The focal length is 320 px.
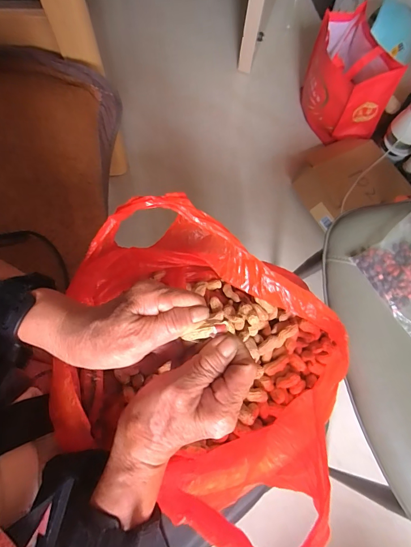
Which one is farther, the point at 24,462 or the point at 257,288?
the point at 257,288

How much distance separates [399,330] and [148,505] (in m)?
0.37

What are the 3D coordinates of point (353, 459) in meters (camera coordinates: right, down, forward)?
(0.351, 0.435, 0.755)

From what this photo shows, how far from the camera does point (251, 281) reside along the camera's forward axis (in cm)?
36.3

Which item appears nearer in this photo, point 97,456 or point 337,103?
point 97,456

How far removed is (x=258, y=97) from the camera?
1104mm

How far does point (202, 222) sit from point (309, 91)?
2.933 ft

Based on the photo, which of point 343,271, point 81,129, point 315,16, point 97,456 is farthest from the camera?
point 315,16

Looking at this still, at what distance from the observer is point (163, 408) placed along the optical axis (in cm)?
22.1

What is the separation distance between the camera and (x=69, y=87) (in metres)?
0.63

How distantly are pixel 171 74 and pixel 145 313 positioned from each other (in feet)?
4.58

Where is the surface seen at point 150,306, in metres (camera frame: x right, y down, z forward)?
(-0.039, 0.023, 0.233)

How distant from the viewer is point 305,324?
38.5cm

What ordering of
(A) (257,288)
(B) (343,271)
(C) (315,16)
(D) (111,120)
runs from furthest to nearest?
(C) (315,16), (D) (111,120), (B) (343,271), (A) (257,288)

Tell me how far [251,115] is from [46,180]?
0.81 m

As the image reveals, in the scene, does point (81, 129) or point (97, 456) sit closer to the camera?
point (97, 456)

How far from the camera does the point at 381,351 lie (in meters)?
0.43

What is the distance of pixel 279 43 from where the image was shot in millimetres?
1138

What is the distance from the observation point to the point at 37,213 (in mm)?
541

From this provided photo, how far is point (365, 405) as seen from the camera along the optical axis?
427 mm

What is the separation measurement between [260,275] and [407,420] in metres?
0.28

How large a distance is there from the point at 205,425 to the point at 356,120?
102.5 cm

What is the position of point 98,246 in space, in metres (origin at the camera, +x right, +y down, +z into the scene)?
(-0.112, -0.030, 0.340)
